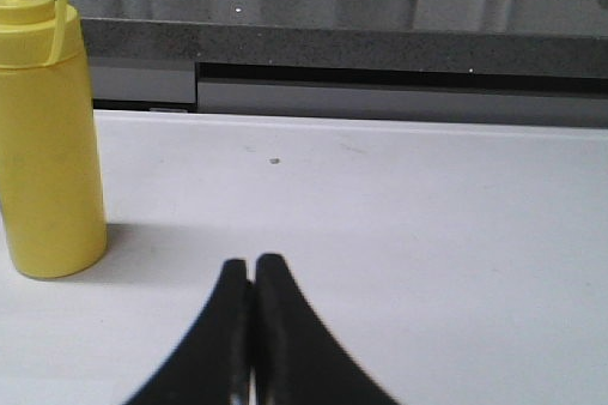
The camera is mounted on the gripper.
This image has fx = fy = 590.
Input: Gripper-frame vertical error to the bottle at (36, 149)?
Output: Down by 1.9 in.
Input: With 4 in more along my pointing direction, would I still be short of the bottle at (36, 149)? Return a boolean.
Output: True
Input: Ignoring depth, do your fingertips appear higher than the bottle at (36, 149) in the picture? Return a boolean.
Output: False.
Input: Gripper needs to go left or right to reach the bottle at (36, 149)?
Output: Left.
